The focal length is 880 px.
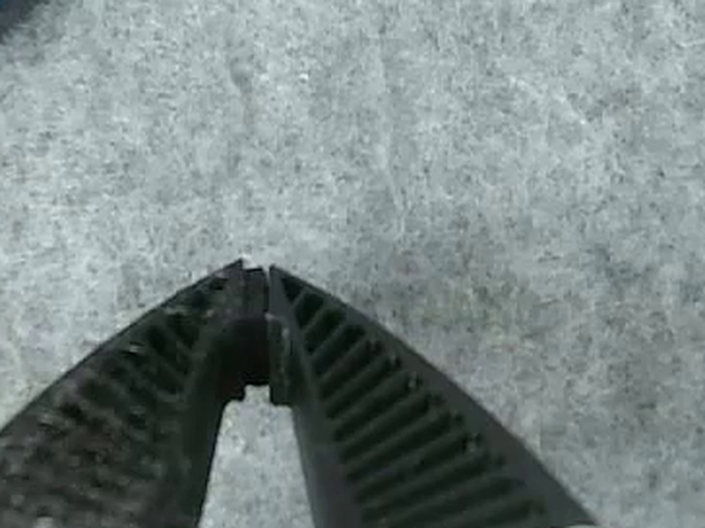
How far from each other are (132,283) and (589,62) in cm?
8.7

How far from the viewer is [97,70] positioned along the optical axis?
152 millimetres

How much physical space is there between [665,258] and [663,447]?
0.099ft

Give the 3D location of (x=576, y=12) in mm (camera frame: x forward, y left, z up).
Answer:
(150, -39, 44)

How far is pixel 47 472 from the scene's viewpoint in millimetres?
90

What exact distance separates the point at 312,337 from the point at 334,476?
2.5 cm

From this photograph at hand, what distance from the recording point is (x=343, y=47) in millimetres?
150

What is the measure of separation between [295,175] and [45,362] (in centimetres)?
5.3

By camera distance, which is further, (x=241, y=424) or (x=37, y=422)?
(x=241, y=424)

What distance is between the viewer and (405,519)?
8.8 centimetres

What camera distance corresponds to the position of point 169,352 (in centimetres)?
11.1

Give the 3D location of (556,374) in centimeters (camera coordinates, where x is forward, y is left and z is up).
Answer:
(14.7, -3.3, -1.8)

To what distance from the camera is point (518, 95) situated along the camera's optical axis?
150 millimetres

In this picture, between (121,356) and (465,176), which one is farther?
(465,176)

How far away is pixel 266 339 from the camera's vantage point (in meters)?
0.123

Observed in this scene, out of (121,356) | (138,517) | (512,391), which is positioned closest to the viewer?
(138,517)

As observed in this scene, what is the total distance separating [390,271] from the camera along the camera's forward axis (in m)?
0.149

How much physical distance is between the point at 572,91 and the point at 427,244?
36mm

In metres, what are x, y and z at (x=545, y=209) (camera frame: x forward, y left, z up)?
(0.149, -0.032, 0.009)

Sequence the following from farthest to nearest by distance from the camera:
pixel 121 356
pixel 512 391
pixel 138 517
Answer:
pixel 512 391
pixel 121 356
pixel 138 517

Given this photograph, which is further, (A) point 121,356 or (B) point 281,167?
(B) point 281,167

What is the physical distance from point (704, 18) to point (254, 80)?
7.8cm

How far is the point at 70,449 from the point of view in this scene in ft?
0.308
